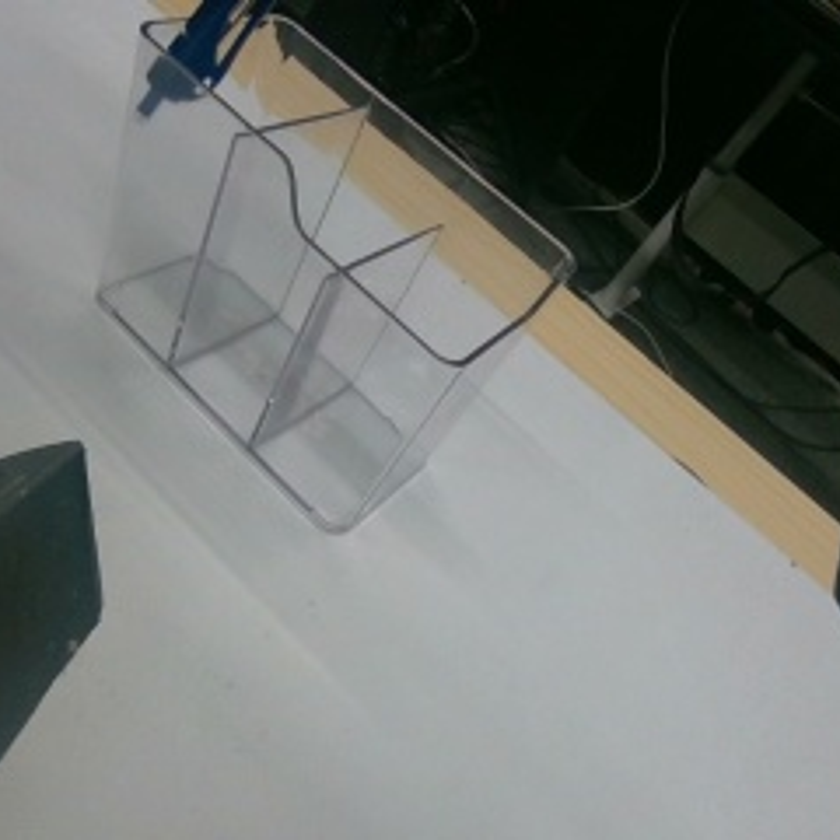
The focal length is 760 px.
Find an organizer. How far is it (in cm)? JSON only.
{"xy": [330, 274], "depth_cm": 20.0}
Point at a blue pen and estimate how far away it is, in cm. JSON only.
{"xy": [187, 43], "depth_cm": 21.3}
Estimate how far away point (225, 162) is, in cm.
20.6
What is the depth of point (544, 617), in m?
0.268
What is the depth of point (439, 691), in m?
0.233
